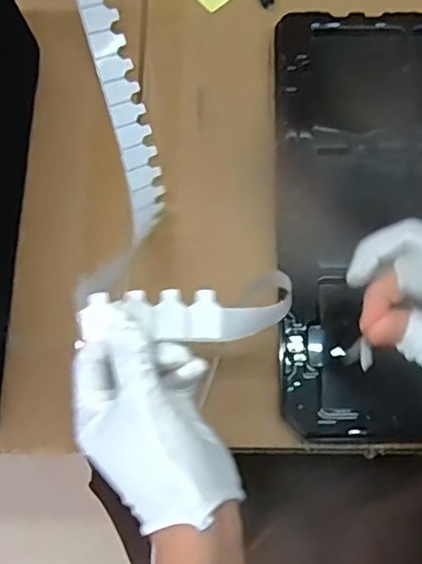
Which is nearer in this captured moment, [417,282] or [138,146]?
[417,282]

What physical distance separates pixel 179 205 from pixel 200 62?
4.98 inches

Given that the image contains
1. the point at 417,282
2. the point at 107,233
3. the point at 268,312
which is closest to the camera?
the point at 417,282

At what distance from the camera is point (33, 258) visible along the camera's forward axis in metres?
0.503

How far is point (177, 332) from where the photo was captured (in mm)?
364

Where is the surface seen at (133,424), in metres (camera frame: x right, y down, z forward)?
(-0.041, 0.076, 0.333)

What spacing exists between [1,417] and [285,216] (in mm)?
264

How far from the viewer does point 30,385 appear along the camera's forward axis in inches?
19.32

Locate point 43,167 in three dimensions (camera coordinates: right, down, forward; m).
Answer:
(-0.136, -0.094, 0.514)

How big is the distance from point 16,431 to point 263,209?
25.4cm

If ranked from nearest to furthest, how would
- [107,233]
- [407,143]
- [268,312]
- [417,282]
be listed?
[417,282] → [268,312] → [407,143] → [107,233]

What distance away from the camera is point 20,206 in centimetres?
50.2

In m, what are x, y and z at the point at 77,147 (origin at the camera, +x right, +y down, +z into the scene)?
(-0.111, -0.113, 0.526)

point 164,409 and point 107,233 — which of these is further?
point 107,233

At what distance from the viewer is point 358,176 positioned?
477 mm

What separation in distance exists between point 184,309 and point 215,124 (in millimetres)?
206

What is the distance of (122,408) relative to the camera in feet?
1.116

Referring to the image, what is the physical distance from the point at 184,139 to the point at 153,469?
11.10 inches

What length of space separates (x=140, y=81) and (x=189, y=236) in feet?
0.467

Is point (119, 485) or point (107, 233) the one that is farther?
point (107, 233)

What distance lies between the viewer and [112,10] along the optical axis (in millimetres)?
513

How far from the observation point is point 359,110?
0.483 metres

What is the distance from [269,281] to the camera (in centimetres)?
47.4
